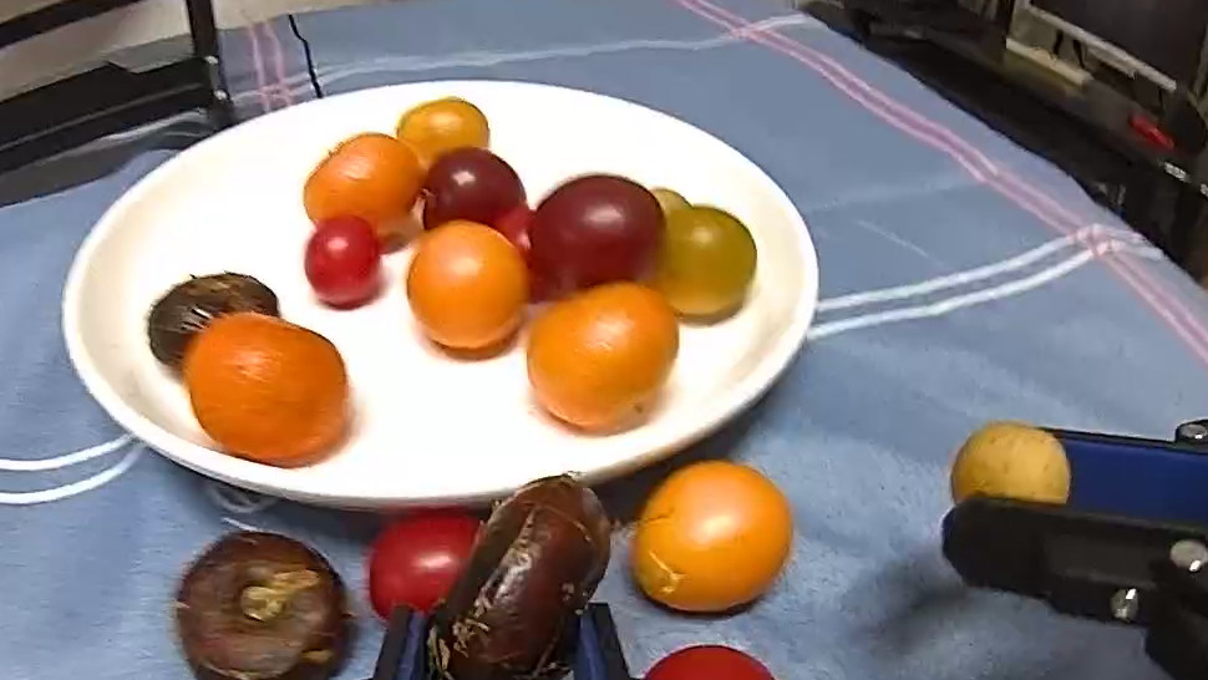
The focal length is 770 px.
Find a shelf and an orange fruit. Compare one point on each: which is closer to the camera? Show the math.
Shelf: pixel (1084, 107), depth ≈ 71.7 cm
Orange fruit: pixel (711, 534), depth ≈ 16.6 cm
Comparison: 16.6 < 71.7
Closer: orange fruit
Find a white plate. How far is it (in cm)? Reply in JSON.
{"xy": [136, 358], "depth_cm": 22.5}
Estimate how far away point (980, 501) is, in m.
0.117
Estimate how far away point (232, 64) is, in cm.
46.3
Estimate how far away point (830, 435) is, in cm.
21.7
